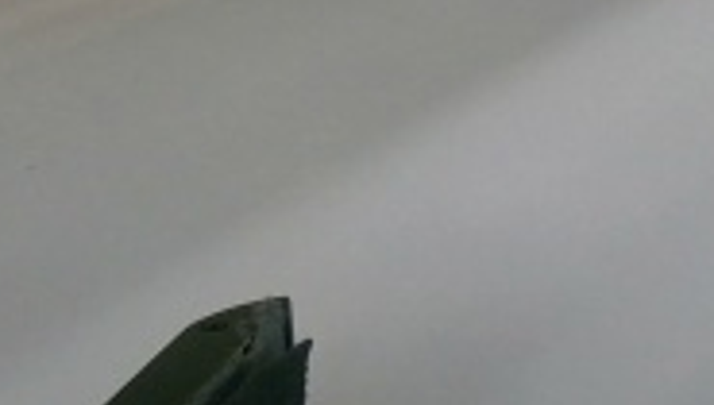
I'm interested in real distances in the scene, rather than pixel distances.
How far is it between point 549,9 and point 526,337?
113 mm

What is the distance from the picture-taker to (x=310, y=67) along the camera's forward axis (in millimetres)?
233

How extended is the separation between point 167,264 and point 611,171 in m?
0.105

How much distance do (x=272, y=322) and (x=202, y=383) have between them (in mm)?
15

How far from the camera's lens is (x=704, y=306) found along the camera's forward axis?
6.84 inches

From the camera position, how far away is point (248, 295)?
0.185 m

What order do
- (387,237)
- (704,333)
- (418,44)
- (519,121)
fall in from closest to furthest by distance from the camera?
(704,333), (387,237), (519,121), (418,44)

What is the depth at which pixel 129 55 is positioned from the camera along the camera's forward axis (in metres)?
0.239

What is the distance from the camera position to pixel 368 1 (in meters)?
0.250

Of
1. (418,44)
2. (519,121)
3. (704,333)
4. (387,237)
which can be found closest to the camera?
(704,333)

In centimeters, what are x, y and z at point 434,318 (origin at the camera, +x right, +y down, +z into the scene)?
(1.7, 2.5, 17.8)

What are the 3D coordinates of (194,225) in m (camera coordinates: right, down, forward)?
(-0.035, 0.006, 0.199)

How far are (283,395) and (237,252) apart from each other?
10.5cm

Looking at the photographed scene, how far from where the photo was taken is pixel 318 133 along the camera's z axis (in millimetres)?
217

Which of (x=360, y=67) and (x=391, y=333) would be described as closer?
(x=391, y=333)

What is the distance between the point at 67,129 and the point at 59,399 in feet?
0.247

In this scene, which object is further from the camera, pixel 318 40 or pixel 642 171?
pixel 318 40

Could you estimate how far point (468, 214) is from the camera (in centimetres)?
19.6

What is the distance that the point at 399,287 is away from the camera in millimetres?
184

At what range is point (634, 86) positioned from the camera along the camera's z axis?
0.726 ft

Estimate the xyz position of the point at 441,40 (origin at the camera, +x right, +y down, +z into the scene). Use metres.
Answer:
(0.024, -0.044, 0.237)

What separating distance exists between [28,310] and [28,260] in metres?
0.013

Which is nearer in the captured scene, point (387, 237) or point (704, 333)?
point (704, 333)
